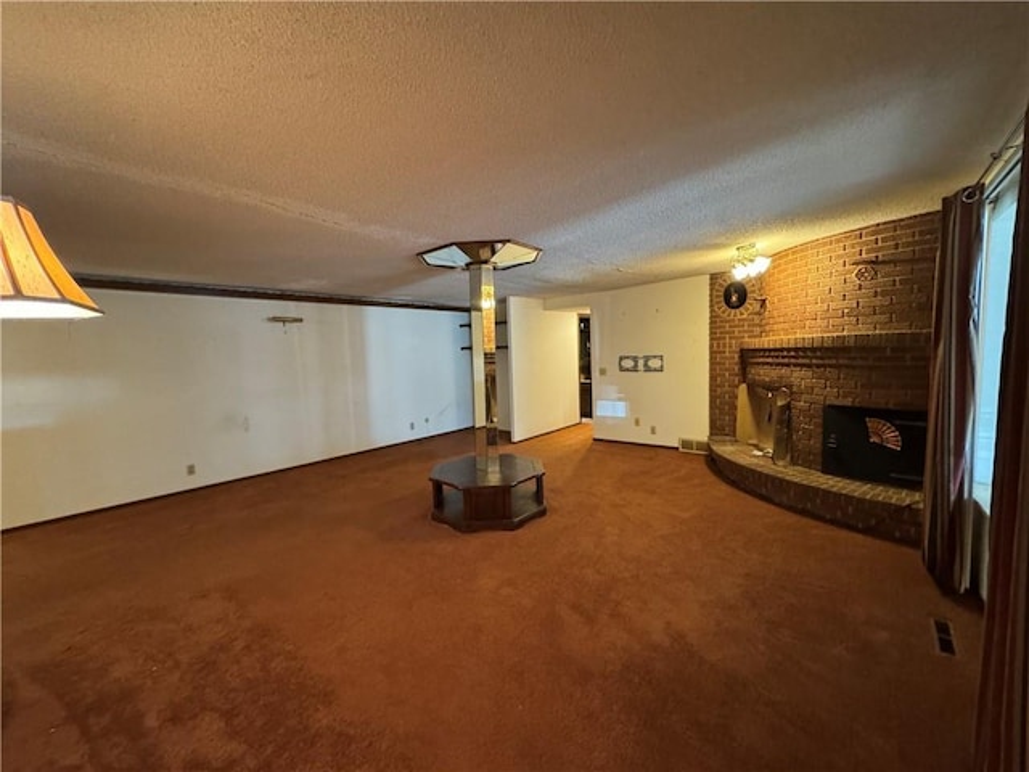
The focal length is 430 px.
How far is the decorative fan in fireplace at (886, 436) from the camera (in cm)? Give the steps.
Edges: (865, 426), (902, 439)
Real span ≈ 28.4 cm
Apparent span = sqrt((902 - 865)^2 + (439 - 426)^2) = 39 px
Distance from the camera = focal length * real span / apparent span = 430 * 28.4 / 39 = 313.1 cm
